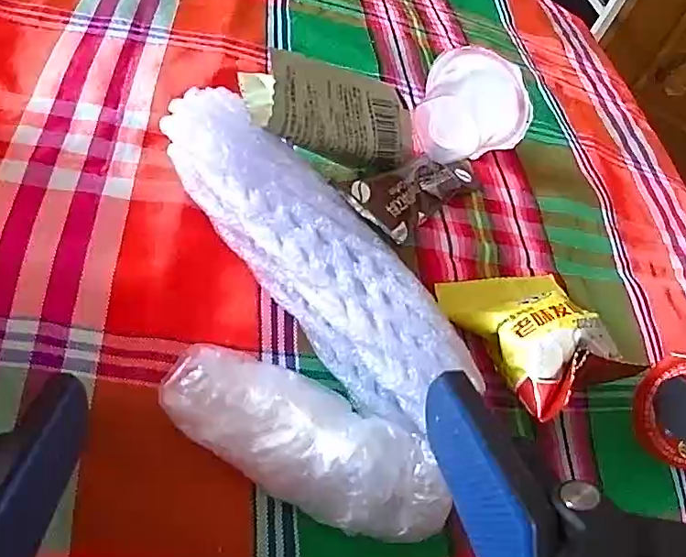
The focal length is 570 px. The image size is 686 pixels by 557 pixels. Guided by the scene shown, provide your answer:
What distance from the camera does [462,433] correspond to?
101 mm

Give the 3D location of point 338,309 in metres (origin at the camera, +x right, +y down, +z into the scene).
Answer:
(-0.001, 0.007, 0.134)

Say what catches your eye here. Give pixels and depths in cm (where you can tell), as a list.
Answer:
- white foam net sleeve [318,243]
- yellow snack packet [538,334]: 15.4 cm
- crumpled clear plastic wrap [309,453]

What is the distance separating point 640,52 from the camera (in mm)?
1082

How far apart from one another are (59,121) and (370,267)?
110 millimetres

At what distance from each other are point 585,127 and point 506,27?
0.309ft

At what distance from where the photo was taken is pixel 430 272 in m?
0.18

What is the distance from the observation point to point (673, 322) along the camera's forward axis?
223 millimetres

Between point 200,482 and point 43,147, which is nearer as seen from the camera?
point 200,482

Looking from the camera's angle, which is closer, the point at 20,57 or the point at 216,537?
the point at 216,537

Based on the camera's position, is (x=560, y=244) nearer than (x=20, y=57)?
No

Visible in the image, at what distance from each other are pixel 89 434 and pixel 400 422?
0.07 m

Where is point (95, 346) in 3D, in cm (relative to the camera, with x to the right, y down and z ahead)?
(-6.0, 1.8, 12.8)

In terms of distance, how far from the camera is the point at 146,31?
20.0 centimetres

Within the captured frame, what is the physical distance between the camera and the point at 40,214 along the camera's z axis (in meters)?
0.14

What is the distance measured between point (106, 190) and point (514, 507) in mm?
135

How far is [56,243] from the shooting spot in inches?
5.42

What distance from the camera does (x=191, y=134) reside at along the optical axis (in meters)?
0.14
